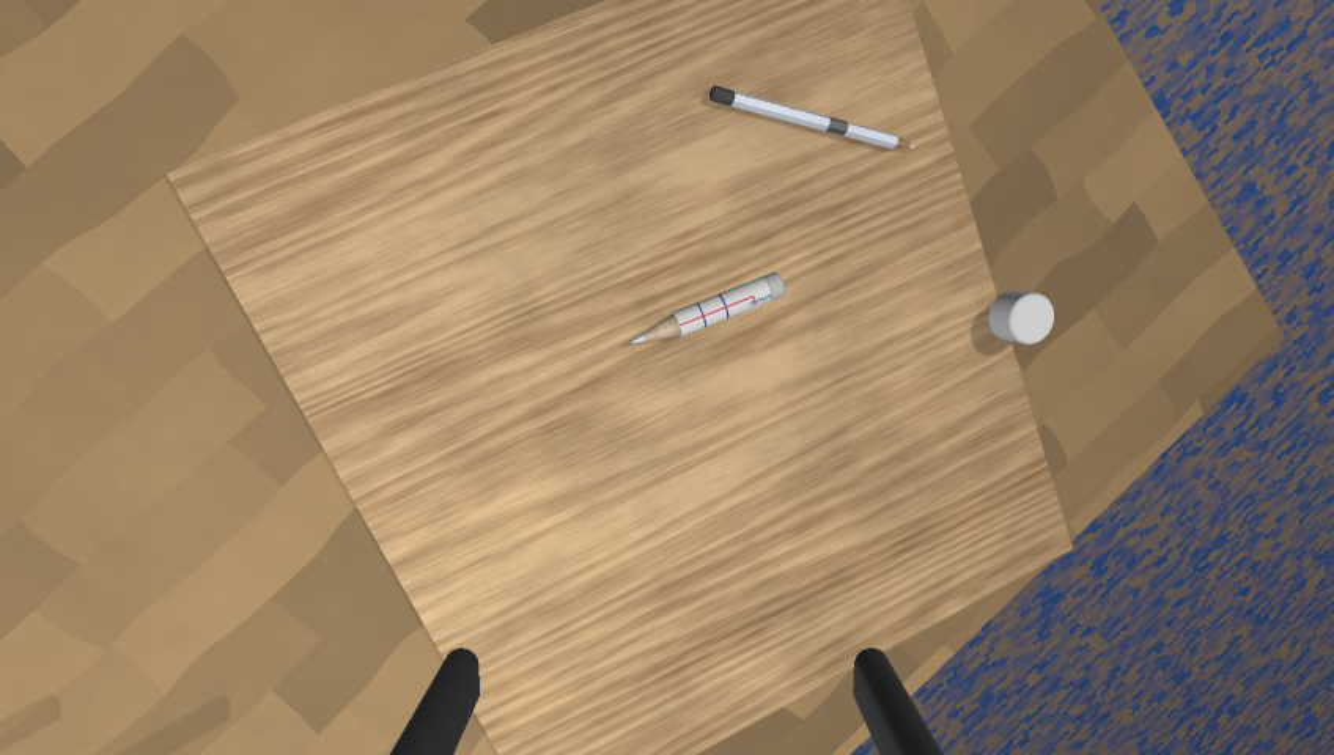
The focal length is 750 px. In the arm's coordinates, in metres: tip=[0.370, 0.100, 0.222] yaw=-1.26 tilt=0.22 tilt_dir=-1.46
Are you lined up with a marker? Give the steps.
Marker: at (716, 309)
Spot straight below the gripper: (559, 403)
Gap right in the picture ≈ 0.083 m
Gap up in the picture ≈ 0.050 m
Picture right, in the arm's axes = (cos(yaw), sin(yaw)) = (cos(-1.26), sin(-1.26)) = (0.306, -0.952)
Picture up, in the arm's axes = (-sin(yaw), cos(yaw)) = (0.952, 0.306)
Move = gap right · picture right + gap up · picture up = 0.083 · (0.306, -0.952) + 0.050 · (0.952, 0.306) = (0.073, -0.064) m
New position = tip + move = (0.370, 0.100) + (0.073, -0.064) = (0.443, 0.036) m
Distance to move = √(0.073² + (-0.064)²) = 0.097 m
Lined up (within 0.02 m)? 0.097 ≥ 0.02, so no
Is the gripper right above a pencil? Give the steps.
Pencil: at (806, 118)
Spot straight below the gripper: (559, 403)
Gap right in the picture ≈ 0.134 m
Gap up in the picture ≈ 0.150 m
Picture right, in the arm's axes = (cos(yaw), sin(yaw)) = (cos(-1.26), sin(-1.26)) = (0.306, -0.952)
Picture up, in the arm's axes = (-sin(yaw), cos(yaw)) = (0.952, 0.306)
Move = gap right · picture right + gap up · picture up = 0.134 · (0.306, -0.952) + 0.150 · (0.952, 0.306) = (0.184, -0.082) m
New position = tip + move = (0.370, 0.100) + (0.184, -0.082) = (0.554, 0.018) m
Distance to move = √(0.184² + (-0.082)²) = 0.201 m
Lined up (within 0.02 m)? 0.201 ≥ 0.02, so no
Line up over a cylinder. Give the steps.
Cylinder: at (1021, 316)
Spot straight below the gripper: (559, 403)
Gap right in the picture ≈ 0.266 m
Gap up in the picture ≈ 0.043 m
Picture right, in the arm's axes = (cos(yaw), sin(yaw)) = (cos(-1.26), sin(-1.26)) = (0.306, -0.952)
Picture up, in the arm's axes = (-sin(yaw), cos(yaw)) = (0.952, 0.306)
Move = gap right · picture right + gap up · picture up = 0.266 · (0.306, -0.952) + 0.043 · (0.952, 0.306) = (0.122, -0.240) m
New position = tip + move = (0.370, 0.100) + (0.122, -0.240) = (0.492, -0.140) m
Distance to move = √(0.122² + (-0.240)²) = 0.269 m
Already lined up (within 0.02 m)? 0.269 ≥ 0.02, so no
